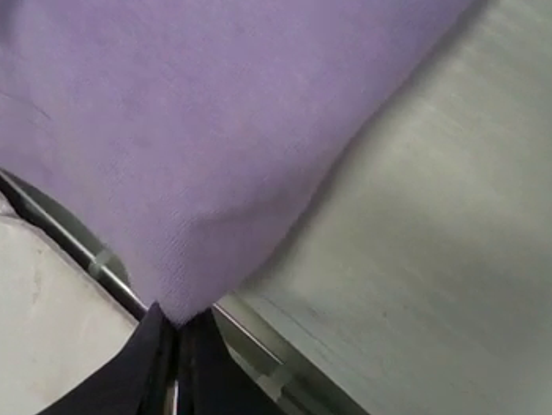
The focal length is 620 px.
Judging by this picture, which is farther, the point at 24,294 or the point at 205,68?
the point at 24,294

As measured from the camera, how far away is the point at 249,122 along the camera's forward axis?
0.12 metres

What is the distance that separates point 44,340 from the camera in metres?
0.21

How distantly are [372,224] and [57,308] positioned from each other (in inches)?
4.77

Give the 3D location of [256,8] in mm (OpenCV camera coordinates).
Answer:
(-4, -35, 113)

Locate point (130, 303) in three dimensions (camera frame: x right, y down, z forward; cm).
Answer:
(-4.4, 2.9, 18.0)

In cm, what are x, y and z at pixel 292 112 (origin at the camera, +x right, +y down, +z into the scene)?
(0.3, -1.7, 11.6)

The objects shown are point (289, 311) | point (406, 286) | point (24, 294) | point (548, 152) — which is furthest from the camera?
point (24, 294)

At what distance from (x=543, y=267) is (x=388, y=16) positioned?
0.05 meters

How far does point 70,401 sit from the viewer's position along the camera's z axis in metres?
0.08

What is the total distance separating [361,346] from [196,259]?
0.04 m

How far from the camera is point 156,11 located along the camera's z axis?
0.404 ft

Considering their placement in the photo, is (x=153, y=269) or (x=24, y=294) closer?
(x=153, y=269)

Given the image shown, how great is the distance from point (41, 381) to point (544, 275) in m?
0.19

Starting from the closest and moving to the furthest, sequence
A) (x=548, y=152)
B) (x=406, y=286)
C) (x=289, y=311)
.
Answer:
1. (x=548, y=152)
2. (x=406, y=286)
3. (x=289, y=311)

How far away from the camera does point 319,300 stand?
0.471ft

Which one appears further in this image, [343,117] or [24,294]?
[24,294]

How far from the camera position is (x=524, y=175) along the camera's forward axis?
0.11 meters

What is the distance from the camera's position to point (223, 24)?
0.12 metres

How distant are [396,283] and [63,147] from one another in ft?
0.29

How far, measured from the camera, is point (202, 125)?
12.7 cm

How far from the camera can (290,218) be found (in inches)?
5.20

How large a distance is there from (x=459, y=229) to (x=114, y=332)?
113mm
